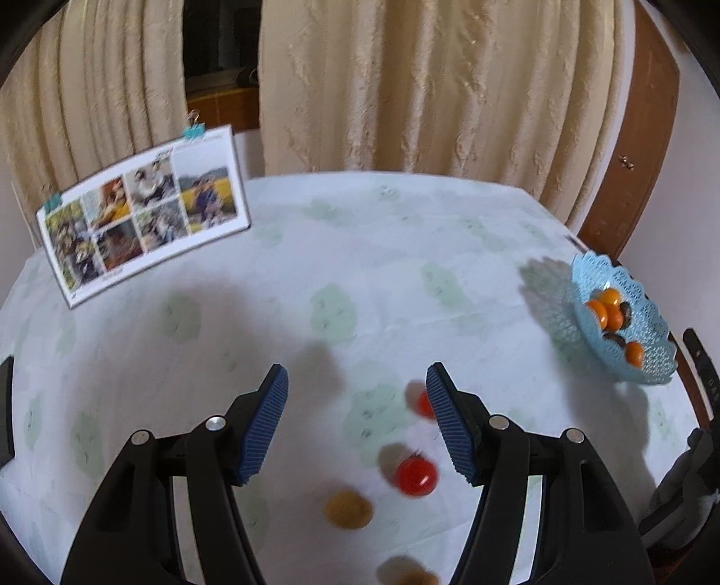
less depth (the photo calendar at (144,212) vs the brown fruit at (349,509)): brown fruit
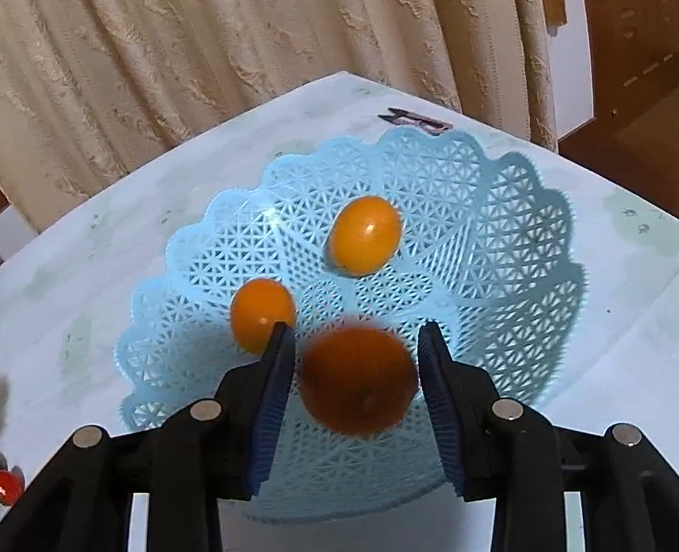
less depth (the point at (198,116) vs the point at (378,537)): point at (378,537)
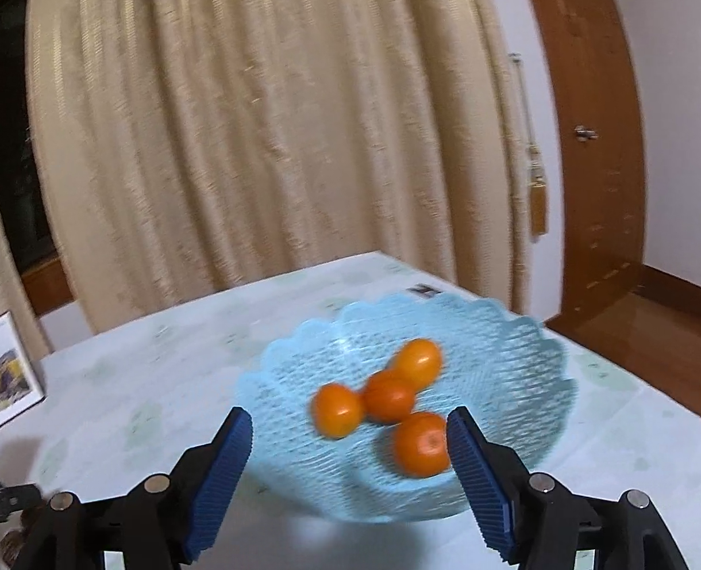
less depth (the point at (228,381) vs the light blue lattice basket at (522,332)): light blue lattice basket at (522,332)
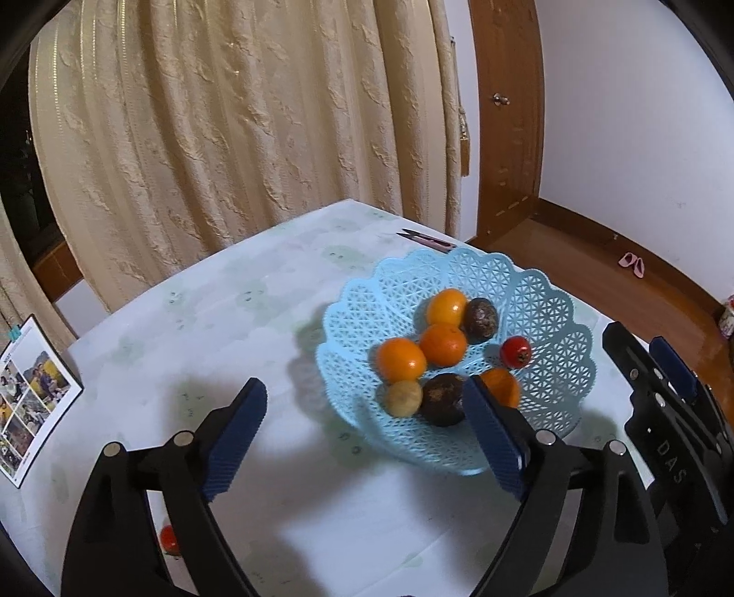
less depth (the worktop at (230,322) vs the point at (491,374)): point at (491,374)
